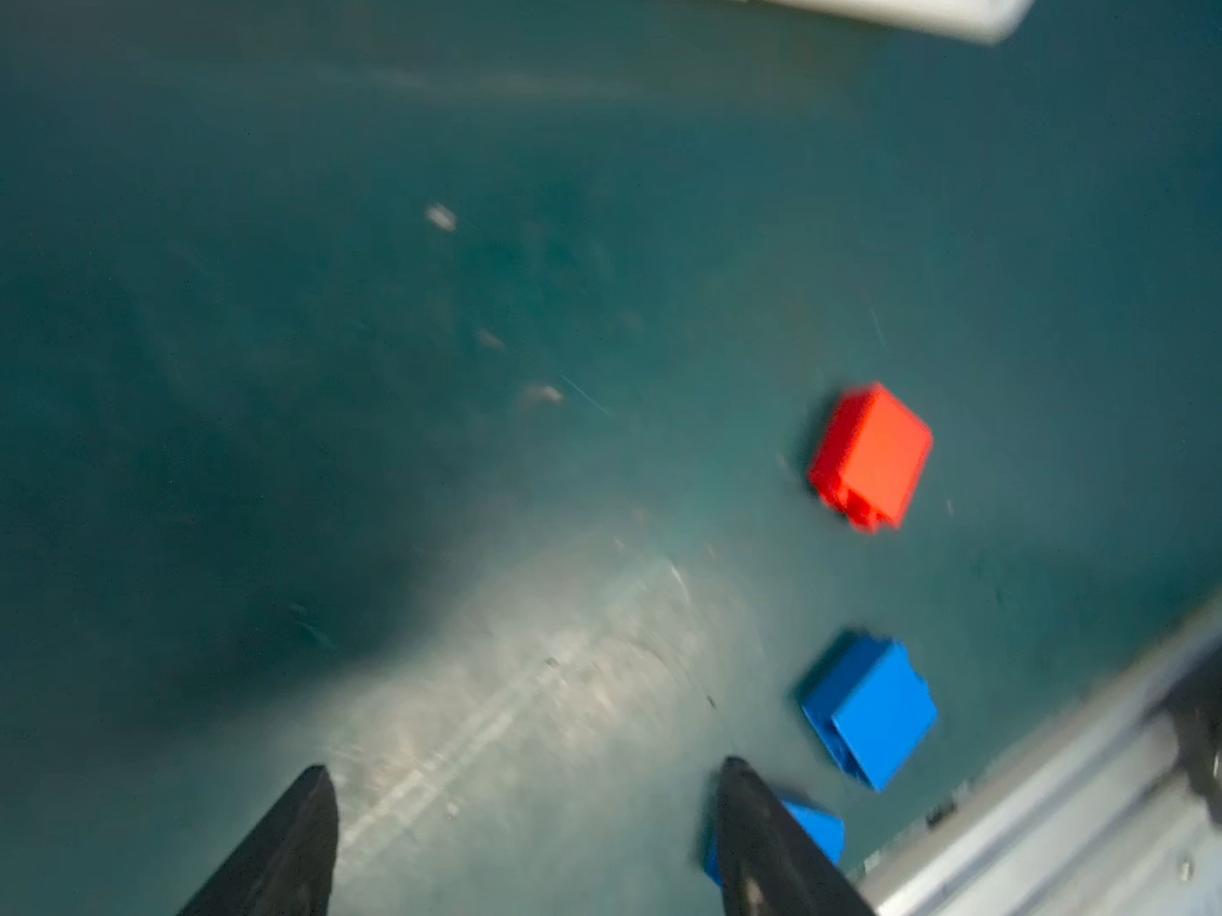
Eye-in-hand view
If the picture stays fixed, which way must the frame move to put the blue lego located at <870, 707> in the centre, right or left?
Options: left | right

right

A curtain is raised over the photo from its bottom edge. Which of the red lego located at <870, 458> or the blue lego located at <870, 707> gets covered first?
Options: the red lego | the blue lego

the blue lego

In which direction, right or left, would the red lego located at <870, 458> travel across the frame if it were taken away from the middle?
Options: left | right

right

